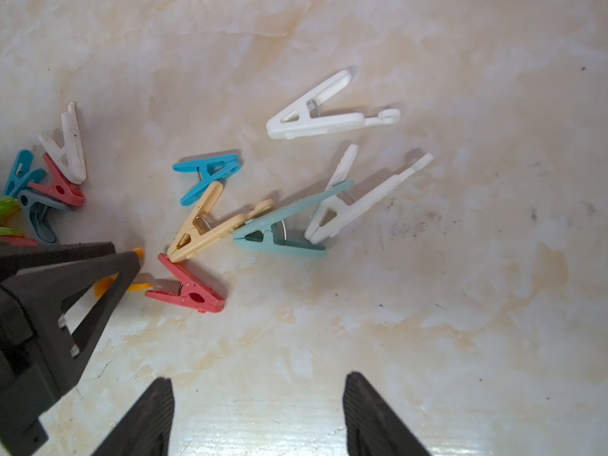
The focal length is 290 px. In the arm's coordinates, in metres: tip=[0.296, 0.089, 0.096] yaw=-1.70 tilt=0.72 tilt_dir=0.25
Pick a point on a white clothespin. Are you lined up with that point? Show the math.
White clothespin: pixel (351, 212)
Going straight down, the gripper lands at: (308, 348)
Error right in the image ≈ 0.030 m
Error up in the image ≈ 0.074 m
Image right, in the arm's axes = (cos(yaw), sin(yaw)) = (cos(-1.70), sin(-1.70)) = (-0.129, -0.992)
Image up, in the arm's axes = (-sin(yaw), cos(yaw)) = (0.992, -0.129)
Move = error right × image right + error up × image up = 0.030 × (-0.129, -0.992) + 0.074 × (0.992, -0.129) = (0.070, -0.039) m
Target = tip + move = (0.296, 0.089) + (0.070, -0.039) = (0.366, 0.050) m
Length of the move = √(0.070² + (-0.039)²) = 0.080 m
Lined up (within 0.02 m)? 0.080 ≥ 0.02, so no
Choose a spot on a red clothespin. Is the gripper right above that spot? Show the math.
Red clothespin: pixel (197, 297)
Going straight down, the gripper lands at: (308, 348)
Error right in the image ≈ -0.073 m
Error up in the image ≈ 0.029 m
Image right, in the arm's axes = (cos(yaw), sin(yaw)) = (cos(-1.70), sin(-1.70)) = (-0.129, -0.992)
Image up, in the arm's axes = (-sin(yaw), cos(yaw)) = (0.992, -0.129)
Move = error right × image right + error up × image up = -0.073 × (-0.129, -0.992) + 0.029 × (0.992, -0.129) = (0.038, 0.069) m
Target = tip + move = (0.296, 0.089) + (0.038, 0.069) = (0.334, 0.158) m
Length of the move = √(0.038² + 0.069²) = 0.079 m
Lined up (within 0.02 m)? 0.079 ≥ 0.02, so no
